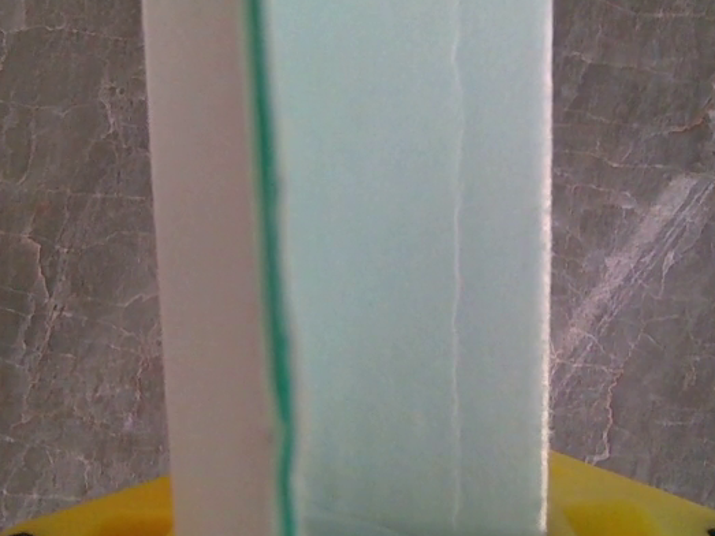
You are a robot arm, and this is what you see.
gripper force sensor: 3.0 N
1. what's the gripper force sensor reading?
3.0 N
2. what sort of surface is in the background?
grey, marble-like stone with pale veins
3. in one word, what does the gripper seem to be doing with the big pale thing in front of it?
holding
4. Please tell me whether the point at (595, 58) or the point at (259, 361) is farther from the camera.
point at (595, 58)
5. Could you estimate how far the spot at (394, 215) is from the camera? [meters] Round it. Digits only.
0.05
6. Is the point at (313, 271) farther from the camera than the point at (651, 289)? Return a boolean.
False
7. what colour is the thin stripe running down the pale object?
the stripe is green.
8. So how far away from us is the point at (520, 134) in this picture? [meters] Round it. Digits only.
0.05
